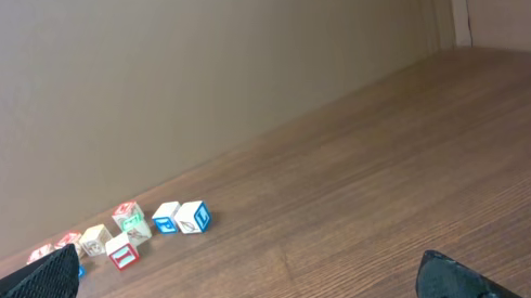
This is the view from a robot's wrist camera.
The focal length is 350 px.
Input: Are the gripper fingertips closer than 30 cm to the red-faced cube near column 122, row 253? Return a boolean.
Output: false
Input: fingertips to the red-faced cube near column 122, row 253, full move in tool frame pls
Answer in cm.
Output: left by 16.2, down by 24.9, forward by 27.3
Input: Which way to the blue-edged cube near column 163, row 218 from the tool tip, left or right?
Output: left
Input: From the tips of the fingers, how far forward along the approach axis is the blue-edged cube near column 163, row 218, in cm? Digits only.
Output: 31.4
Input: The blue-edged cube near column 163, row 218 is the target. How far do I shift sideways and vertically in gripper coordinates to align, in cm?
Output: left by 11.7, down by 22.5
